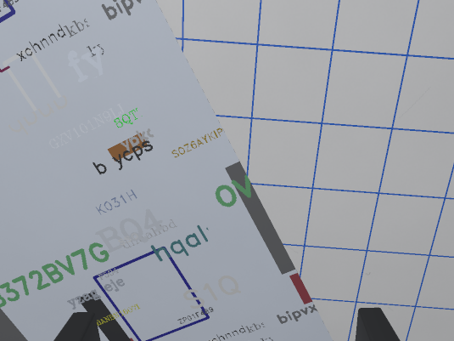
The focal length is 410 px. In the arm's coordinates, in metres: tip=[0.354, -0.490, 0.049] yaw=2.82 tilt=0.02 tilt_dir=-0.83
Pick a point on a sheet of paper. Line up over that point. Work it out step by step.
Sheet of paper: pixel (116, 196)
Spot straight below the gripper: (231, 272)
Offset right in the picture ~ -0.050 m
Offset up in the picture ~ 0.038 m
Picture right, in the arm's axes = (cos(yaw), sin(yaw)) = (cos(2.82), sin(2.82)) = (-0.949, 0.316)
Picture up, in the arm's axes = (-sin(yaw), cos(yaw)) = (-0.316, -0.949)
Move = offset right * picture right + offset up * picture up = -0.050 * (-0.949, 0.316) + 0.038 * (-0.316, -0.949) = (0.035, -0.052) m
Goal = tip + move = (0.354, -0.490) + (0.035, -0.052) = (0.389, -0.542) m
Distance to move = sqrt(0.035**2 + (-0.052)**2) = 0.063 m
Lined up to begin with (within 0.02 m)? 0.063 >= 0.02, so no
